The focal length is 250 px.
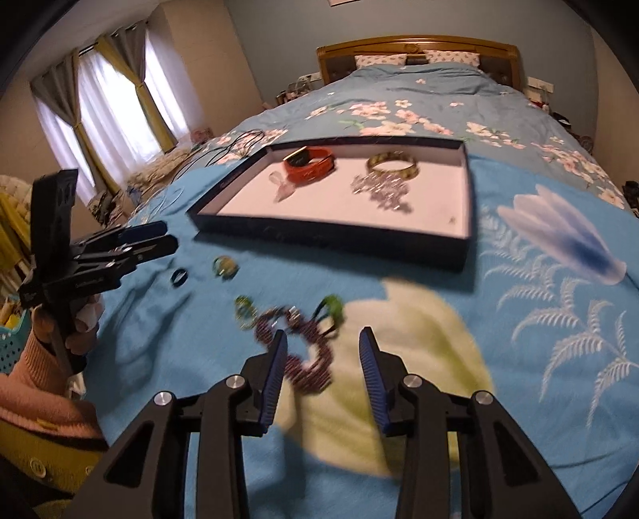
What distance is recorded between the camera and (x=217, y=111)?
2005 mm

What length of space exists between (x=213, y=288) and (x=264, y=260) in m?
0.054

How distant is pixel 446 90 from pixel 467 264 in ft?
4.873

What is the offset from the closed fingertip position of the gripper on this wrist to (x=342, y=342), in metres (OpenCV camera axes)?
(0.012, 0.003, 0.015)

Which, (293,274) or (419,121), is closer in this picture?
(293,274)

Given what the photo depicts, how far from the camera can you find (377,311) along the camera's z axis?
0.496 feet

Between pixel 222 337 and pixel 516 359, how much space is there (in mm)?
199

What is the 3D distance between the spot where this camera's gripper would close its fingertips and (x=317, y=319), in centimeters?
3.1

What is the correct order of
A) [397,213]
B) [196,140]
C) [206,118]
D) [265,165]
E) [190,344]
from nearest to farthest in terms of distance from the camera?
[190,344]
[397,213]
[265,165]
[206,118]
[196,140]

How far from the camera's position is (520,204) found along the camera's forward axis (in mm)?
176

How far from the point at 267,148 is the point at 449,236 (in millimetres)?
334

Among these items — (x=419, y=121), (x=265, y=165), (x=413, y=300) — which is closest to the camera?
(x=413, y=300)

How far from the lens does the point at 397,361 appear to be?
90mm

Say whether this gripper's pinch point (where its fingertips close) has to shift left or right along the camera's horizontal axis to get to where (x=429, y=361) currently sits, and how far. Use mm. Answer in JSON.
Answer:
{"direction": "right", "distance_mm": 59}

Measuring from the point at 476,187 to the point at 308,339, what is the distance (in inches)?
8.80

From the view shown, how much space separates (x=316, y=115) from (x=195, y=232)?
2.166ft

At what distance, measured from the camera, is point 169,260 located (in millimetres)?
261

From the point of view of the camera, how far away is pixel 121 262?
144 millimetres

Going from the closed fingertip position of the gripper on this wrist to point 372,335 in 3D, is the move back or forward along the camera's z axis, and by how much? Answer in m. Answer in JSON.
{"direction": "back", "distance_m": 0.021}

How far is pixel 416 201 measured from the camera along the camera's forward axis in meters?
0.213

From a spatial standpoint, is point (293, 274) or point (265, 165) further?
point (265, 165)

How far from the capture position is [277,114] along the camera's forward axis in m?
1.076

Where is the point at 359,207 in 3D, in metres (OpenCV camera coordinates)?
(0.036, -0.066, 0.227)

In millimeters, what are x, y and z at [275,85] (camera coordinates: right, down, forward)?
(-523, -2206, 2154)

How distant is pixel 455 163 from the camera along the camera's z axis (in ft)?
0.792

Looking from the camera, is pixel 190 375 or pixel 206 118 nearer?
pixel 190 375

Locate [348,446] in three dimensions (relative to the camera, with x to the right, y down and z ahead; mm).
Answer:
(14, 87, 102)
